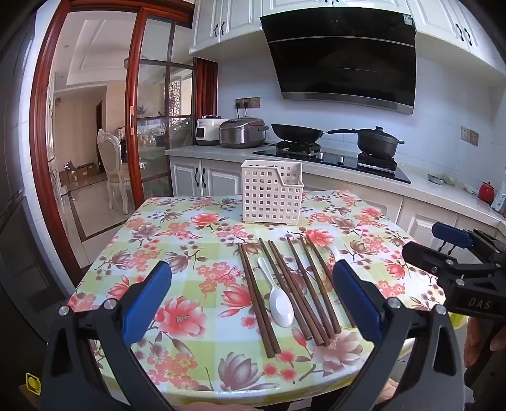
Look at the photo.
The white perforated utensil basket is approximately 0.143 meters in width.
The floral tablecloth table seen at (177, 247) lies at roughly 0.392 meters from the camera.
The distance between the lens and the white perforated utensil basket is 0.458 meters.
